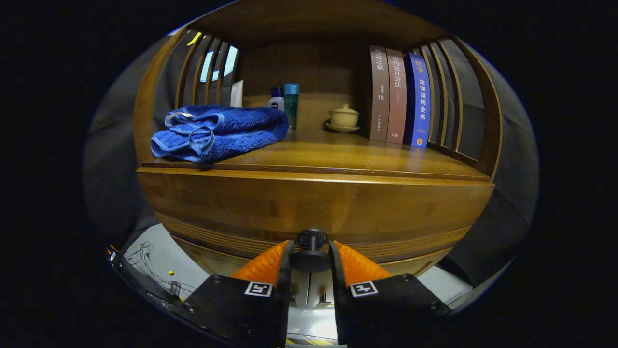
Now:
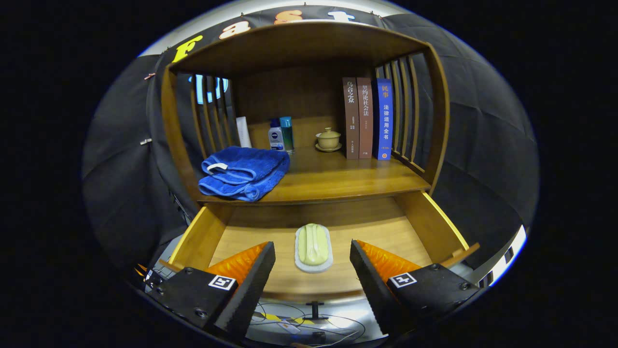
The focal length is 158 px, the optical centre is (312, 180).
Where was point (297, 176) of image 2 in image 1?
[296, 144]
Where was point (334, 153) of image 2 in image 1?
[350, 135]
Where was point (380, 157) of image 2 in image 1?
[414, 143]
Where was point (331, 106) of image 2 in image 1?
[350, 85]
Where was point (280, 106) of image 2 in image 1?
[289, 79]
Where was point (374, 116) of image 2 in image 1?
[408, 91]
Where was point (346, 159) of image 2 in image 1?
[368, 140]
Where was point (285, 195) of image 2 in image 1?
[266, 159]
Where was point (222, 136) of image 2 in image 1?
[210, 99]
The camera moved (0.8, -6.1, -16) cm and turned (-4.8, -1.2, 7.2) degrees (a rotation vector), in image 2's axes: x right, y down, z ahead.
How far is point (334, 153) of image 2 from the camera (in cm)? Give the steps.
Same point in image 1: (350, 135)
Lens distortion: too large to triangulate
Depth by eye ≈ 49.4 cm
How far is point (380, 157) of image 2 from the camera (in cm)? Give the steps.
Same point in image 1: (414, 143)
Lens distortion: too large to triangulate
Depth by eye ≈ 41.7 cm
